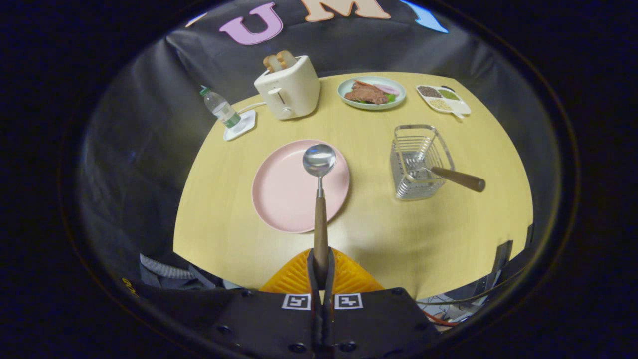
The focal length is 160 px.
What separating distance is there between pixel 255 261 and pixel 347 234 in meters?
0.199

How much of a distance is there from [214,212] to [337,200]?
33.8 cm

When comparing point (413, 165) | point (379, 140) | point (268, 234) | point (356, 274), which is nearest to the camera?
point (356, 274)

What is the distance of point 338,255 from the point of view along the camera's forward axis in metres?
0.125

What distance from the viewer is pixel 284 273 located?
9.5cm

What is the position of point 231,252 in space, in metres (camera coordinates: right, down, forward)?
(-0.209, 0.173, 0.304)

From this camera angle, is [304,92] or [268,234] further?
[304,92]

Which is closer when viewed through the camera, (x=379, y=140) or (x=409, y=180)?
(x=409, y=180)

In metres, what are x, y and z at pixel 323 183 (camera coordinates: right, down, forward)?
(0.000, -0.008, 0.321)

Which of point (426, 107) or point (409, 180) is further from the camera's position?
point (426, 107)

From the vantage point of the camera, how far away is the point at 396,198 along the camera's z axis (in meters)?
0.272

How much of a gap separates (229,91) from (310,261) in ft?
3.374

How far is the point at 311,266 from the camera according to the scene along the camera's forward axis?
10.6cm

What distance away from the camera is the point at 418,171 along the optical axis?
273 mm

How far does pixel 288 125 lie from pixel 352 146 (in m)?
0.207

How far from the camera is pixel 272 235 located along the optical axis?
0.988 ft

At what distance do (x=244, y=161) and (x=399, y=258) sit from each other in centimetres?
45.4

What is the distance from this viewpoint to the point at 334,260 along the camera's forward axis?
4.46 inches

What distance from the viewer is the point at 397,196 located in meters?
0.264

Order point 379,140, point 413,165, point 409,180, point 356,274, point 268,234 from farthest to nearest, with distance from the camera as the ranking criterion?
point 379,140 → point 268,234 → point 413,165 → point 409,180 → point 356,274

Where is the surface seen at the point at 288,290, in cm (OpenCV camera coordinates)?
(-2.0, 7.0, 7.6)

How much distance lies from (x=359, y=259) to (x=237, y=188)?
346 millimetres

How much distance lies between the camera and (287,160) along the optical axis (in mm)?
366
